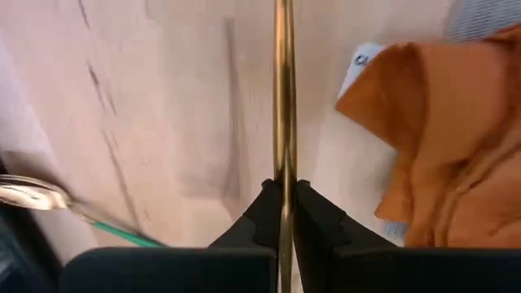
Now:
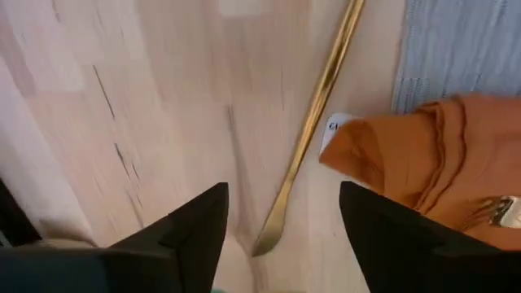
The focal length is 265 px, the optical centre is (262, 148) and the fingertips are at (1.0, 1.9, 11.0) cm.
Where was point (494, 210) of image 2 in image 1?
out of view
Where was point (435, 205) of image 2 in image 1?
[485, 181]
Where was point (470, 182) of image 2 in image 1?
out of view
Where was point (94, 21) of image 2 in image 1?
out of view
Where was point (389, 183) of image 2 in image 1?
[428, 146]
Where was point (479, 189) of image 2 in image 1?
out of view
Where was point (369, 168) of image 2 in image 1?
[398, 125]
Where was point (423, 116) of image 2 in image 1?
[495, 46]
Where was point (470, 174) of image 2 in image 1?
out of view
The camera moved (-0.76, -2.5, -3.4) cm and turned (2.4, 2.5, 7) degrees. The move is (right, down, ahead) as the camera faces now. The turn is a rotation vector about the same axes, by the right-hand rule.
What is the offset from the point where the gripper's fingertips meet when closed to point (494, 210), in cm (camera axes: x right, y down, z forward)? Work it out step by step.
In image 1: out of view, so can't triangulate
Estimated depth ≈ 14.2 cm
Right of the camera ≈ 12.6 cm
Down from the camera ≈ 3.3 cm
From the fingertips = (right, down, depth) - fingertips = (12.6, 3.3, 14.2) - (1.0, 1.9, 11.0) = (11.6, 1.4, 3.2) cm
Would closing now pinch that exact spot? no
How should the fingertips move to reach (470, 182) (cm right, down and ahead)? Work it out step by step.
In image 1: out of view, so can't triangulate
Estimated depth ≈ 12.6 cm
Right of the camera ≈ 10.1 cm
Down from the camera ≈ 1.6 cm
From the fingertips = (right, down, depth) - fingertips = (10.1, 1.6, 12.6) - (1.0, 1.9, 11.0) = (9.1, -0.3, 1.6) cm
Would closing now pinch that exact spot? no
